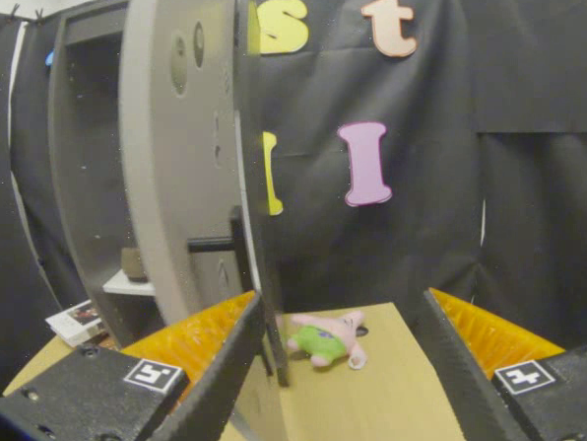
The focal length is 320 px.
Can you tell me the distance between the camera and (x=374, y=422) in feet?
1.763

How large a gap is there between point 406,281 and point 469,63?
102.7cm

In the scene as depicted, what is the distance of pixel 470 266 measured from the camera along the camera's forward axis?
1126 millimetres

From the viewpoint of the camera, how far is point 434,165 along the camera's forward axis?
1087mm

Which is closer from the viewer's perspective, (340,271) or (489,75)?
(489,75)

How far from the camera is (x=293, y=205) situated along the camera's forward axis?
119.2cm

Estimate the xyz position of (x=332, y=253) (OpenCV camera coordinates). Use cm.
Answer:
(14.6, 14.5, 123.1)

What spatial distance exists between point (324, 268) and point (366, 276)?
17.4cm

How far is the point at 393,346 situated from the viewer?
2.688ft

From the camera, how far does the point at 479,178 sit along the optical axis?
1.047m

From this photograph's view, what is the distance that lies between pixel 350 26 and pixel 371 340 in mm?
1241

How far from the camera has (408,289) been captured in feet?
4.116

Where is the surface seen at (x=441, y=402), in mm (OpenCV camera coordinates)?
(301, 479, 554)

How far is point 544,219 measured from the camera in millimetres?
748

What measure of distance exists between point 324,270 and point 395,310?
0.335m

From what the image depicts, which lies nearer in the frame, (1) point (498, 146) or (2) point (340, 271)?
(1) point (498, 146)
